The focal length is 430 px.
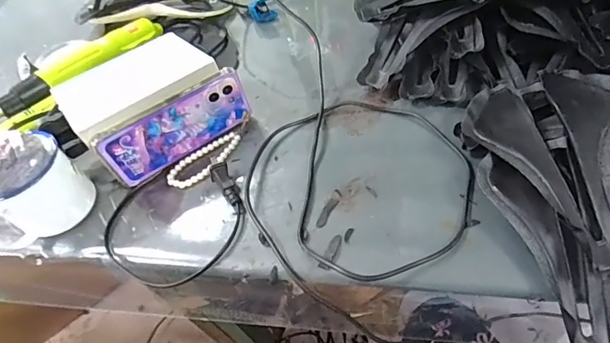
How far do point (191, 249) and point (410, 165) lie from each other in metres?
0.298

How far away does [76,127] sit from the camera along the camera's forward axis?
0.485 meters

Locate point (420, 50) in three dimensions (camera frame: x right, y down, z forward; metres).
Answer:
(0.157, -0.164, 0.566)

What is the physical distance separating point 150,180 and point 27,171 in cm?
11.6

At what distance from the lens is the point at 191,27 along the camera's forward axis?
2.362 feet

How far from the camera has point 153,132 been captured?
0.512 metres

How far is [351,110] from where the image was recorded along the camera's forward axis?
55.1cm

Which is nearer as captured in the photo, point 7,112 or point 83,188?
point 83,188

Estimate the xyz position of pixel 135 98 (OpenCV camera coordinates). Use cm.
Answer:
(-17.6, -7.9, 50.1)

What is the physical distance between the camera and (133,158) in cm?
51.4

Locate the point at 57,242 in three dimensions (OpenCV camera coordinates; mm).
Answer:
(-261, 76, 522)

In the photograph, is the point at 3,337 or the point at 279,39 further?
the point at 3,337

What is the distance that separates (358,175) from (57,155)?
1.027 ft

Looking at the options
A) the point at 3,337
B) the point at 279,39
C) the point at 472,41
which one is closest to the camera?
the point at 472,41

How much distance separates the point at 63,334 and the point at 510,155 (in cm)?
118.1

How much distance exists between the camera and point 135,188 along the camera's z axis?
537 mm

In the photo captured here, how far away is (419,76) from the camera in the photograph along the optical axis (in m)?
0.556

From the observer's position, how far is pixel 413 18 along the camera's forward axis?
55.8 cm

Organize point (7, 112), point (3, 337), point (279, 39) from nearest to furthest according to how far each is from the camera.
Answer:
point (7, 112) < point (279, 39) < point (3, 337)

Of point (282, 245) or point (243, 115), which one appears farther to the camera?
point (243, 115)

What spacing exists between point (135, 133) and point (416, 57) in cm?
35.7

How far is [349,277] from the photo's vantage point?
0.414m

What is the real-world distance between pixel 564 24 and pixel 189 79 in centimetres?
42.9
